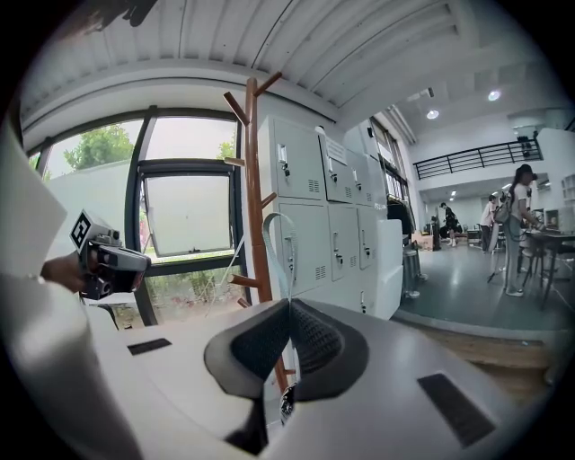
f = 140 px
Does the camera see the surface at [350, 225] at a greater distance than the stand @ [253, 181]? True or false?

true

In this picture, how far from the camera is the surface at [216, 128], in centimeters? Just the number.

108.5

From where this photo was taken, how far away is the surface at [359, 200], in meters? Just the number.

0.877

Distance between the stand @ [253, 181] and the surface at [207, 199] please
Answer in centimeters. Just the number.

107.9

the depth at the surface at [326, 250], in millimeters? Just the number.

691

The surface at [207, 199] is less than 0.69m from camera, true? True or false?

false

